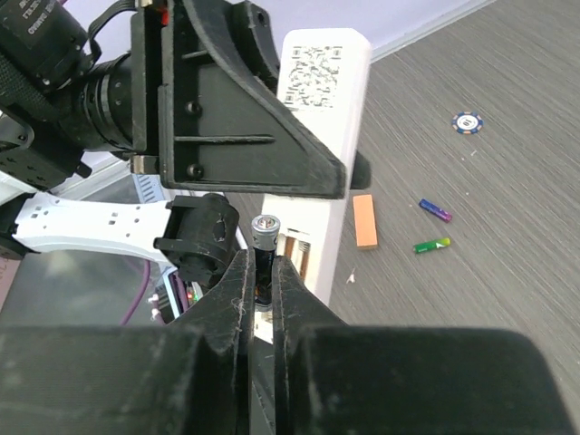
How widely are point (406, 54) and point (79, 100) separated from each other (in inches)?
23.05

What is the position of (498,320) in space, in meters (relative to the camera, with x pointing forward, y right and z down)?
(0.437, 0.228, 0.113)

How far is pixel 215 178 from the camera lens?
0.189 meters

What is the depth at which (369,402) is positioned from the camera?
0.031 metres

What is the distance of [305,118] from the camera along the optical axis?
0.172m

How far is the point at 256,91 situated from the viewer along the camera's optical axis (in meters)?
0.167

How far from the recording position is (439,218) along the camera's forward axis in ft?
1.670

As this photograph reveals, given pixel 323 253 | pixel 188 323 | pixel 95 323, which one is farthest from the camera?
pixel 95 323

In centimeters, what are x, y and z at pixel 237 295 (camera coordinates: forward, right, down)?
(9.8, -1.3, 2.0)

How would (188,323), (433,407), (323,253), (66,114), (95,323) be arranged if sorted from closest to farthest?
(433,407) < (188,323) < (323,253) < (66,114) < (95,323)

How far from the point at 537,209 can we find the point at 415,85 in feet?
0.874

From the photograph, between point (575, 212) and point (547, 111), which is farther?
point (547, 111)

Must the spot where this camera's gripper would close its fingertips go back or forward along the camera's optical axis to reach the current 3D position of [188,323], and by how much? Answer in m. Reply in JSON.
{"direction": "back", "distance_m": 0.068}

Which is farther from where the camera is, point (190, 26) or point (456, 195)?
point (456, 195)

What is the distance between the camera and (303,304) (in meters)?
0.094

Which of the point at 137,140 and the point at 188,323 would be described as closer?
the point at 188,323

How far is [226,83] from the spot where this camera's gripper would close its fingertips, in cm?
8.7

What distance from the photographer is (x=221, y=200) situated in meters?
0.428

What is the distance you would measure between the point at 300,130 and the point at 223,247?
263 mm

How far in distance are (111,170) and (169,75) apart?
55.7cm

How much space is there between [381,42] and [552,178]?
0.369 meters

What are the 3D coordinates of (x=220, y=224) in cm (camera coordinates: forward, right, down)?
(41.3, -7.4, 0.7)

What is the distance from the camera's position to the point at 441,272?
1.559ft

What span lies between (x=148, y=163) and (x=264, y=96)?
6.4cm

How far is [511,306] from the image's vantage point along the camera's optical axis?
17.36 inches

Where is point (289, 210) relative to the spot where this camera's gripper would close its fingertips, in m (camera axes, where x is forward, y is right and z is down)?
(0.032, 0.010, -0.020)

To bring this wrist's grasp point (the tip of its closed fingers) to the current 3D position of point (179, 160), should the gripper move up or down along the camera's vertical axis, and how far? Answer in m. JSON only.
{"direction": "up", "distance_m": 0.044}
